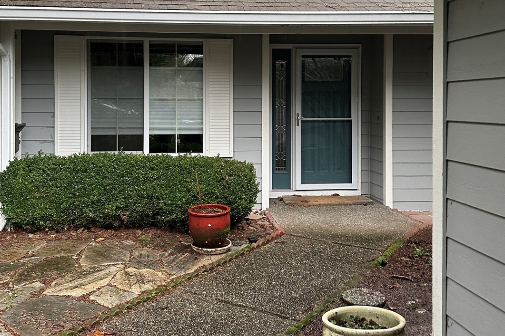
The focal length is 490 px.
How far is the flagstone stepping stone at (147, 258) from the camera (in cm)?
458.2
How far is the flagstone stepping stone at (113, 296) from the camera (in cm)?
373.8
